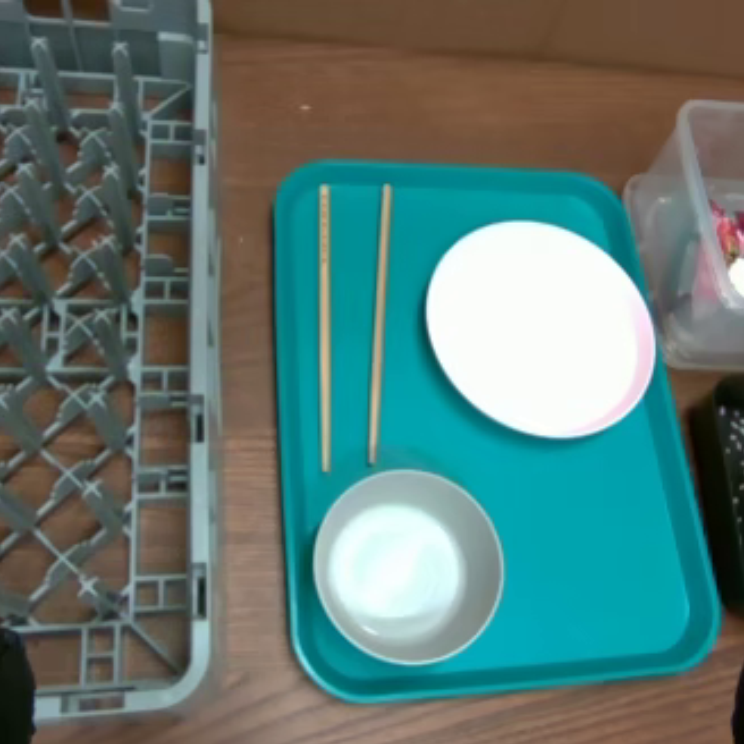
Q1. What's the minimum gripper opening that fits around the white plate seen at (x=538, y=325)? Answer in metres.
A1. 0.186

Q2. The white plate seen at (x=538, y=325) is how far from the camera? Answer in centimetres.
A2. 58.8

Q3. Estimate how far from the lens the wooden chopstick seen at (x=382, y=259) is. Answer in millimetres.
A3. 584

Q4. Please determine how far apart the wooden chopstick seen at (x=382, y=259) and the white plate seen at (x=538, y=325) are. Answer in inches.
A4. 5.3

